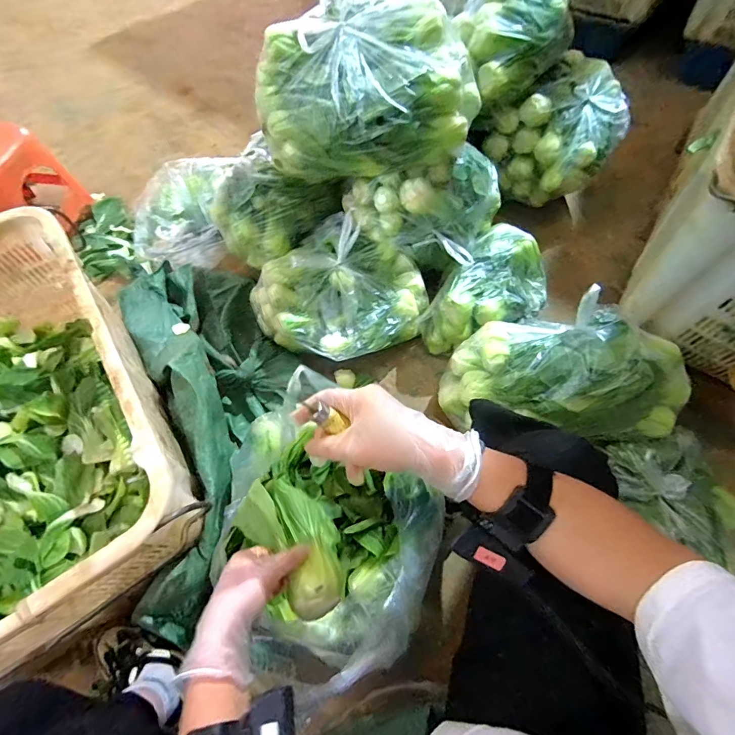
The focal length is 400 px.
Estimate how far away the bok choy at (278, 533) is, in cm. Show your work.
Edge pixels: (255, 480), (338, 603)
Real size ~ 17.5 cm
Apparent size = sqrt((338 - 255)**2 + (603 - 480)**2) = 148 px
Distance = focal length * real size / apparent size = 400 * 17.5 / 148 = 47.3 cm
